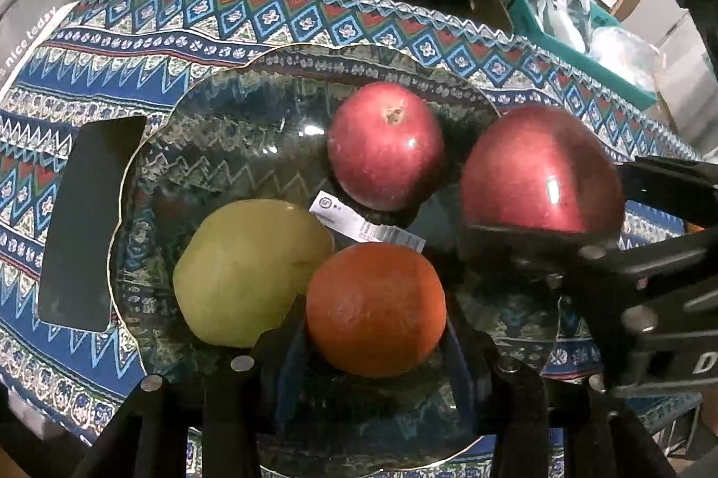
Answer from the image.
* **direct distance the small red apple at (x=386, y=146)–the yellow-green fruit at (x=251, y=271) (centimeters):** 8.9
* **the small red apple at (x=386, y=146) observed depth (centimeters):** 15.9
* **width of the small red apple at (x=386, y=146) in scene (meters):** 0.071
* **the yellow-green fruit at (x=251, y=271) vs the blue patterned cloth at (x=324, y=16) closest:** yellow-green fruit
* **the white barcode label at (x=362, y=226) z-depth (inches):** 7.7
